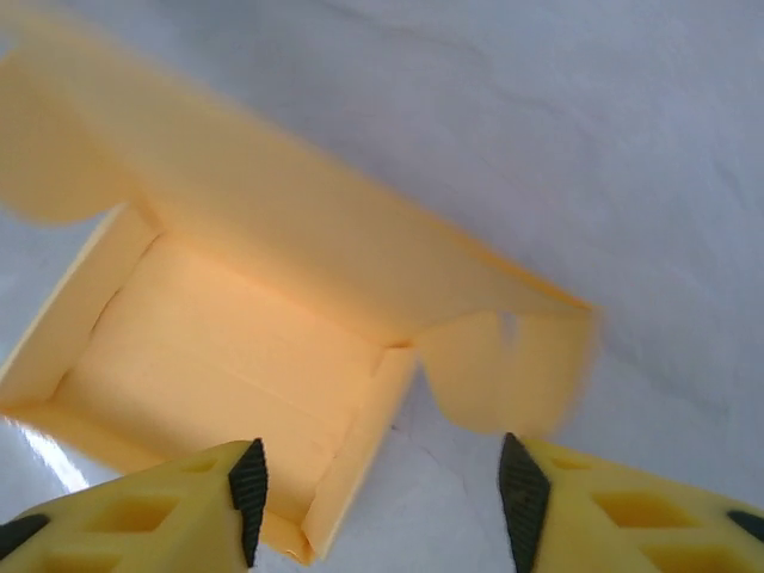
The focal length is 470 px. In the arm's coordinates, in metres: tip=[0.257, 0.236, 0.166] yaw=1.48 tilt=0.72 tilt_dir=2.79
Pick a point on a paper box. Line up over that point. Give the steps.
Paper box: pixel (240, 346)
Spot straight below the gripper: (317, 423)
Error right in the image ≈ -0.041 m
Error up in the image ≈ 0.039 m
Image right, in the arm's axes = (cos(yaw), sin(yaw)) = (cos(1.48), sin(1.48)) = (0.091, 0.996)
Image up, in the arm's axes = (-sin(yaw), cos(yaw)) = (-0.996, 0.091)
Move = error right * image right + error up * image up = -0.041 * (0.091, 0.996) + 0.039 * (-0.996, 0.091) = (-0.043, -0.037) m
New position = tip + move = (0.257, 0.236) + (-0.043, -0.037) = (0.214, 0.199) m
Distance to move = sqrt((-0.043)^2 + (-0.037)^2) = 0.057 m
Lined up to begin with (within 0.02 m)? 0.057 >= 0.02, so no
